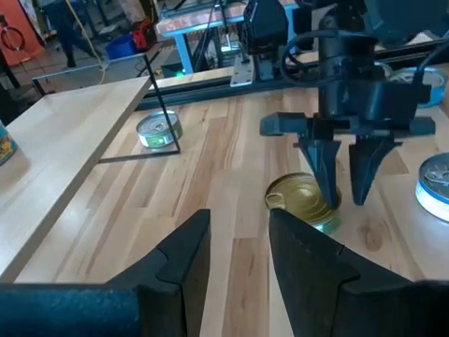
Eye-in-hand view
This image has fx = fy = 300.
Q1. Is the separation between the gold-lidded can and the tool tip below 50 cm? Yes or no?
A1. Yes.

